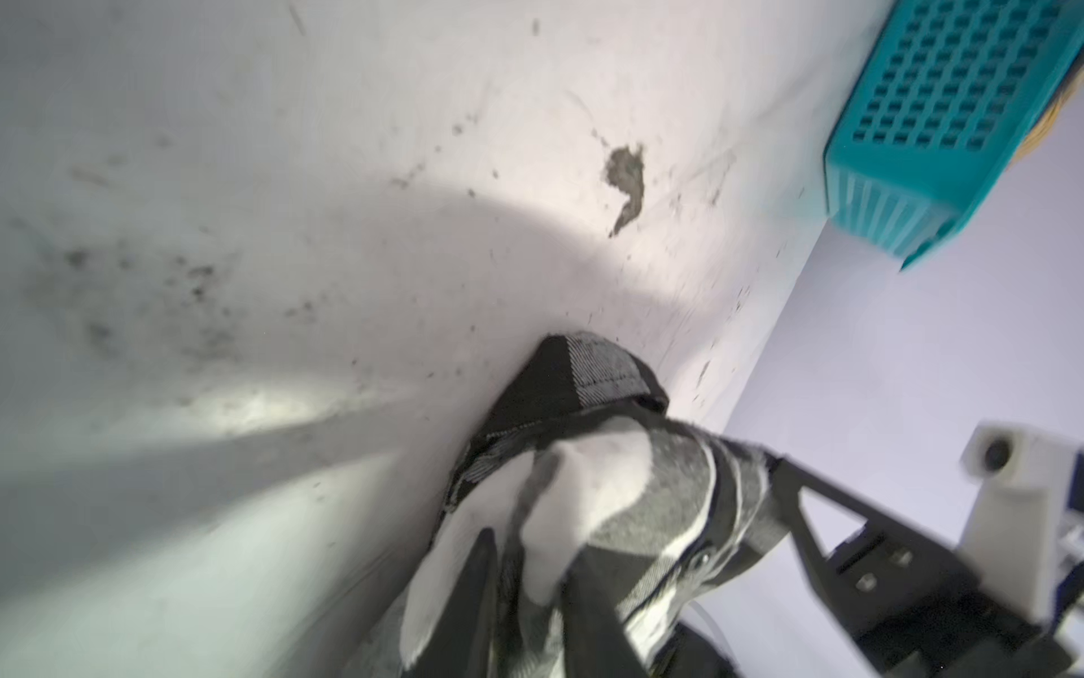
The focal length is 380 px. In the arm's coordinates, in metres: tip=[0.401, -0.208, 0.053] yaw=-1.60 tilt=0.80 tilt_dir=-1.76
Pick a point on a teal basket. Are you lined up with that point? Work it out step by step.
Teal basket: at (969, 62)
Spot straight below the gripper: (441, 459)
Gap right in the image ≈ 0.405 m
Gap up in the image ≈ 0.098 m
Image right, in the arm's axes = (cos(yaw), sin(yaw)) = (cos(-1.60), sin(-1.60)) = (-0.029, -1.000)
Image up, in the arm's axes = (-sin(yaw), cos(yaw)) = (1.000, -0.029)
Move = gap right · image right + gap up · image up = 0.405 · (-0.029, -1.000) + 0.098 · (1.000, -0.029) = (0.086, -0.408) m
Target = tip + move = (0.401, -0.208) + (0.086, -0.408) = (0.487, -0.616) m
Distance to move = √(0.086² + (-0.408)²) = 0.417 m
Lined up (within 0.02 m)? 0.417 ≥ 0.02, so no
